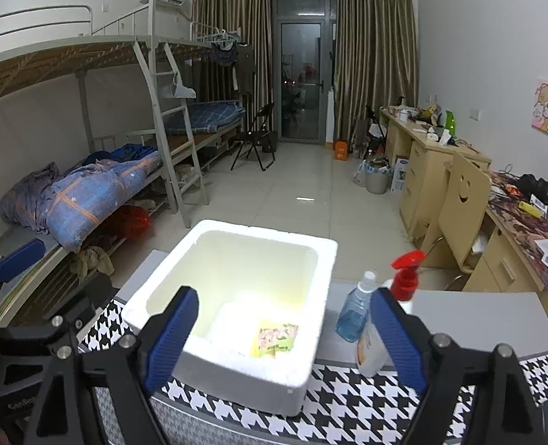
I'd like the distance from the camera to point (424, 43). A rough figure will do.
Answer: Roughly 214 cm
In this picture, how far from the camera is point (359, 113)? A rough figure will do.
Answer: Roughly 306 cm
Going by depth from the camera, is point (321, 110) the nearer one relative to point (141, 242)?
Answer: No
Out of point (251, 116) and point (295, 251), which is closer in?
Answer: Point (295, 251)
Compute the depth of point (337, 81) in camera coordinates. A rough figure will do.
Answer: Roughly 293 cm
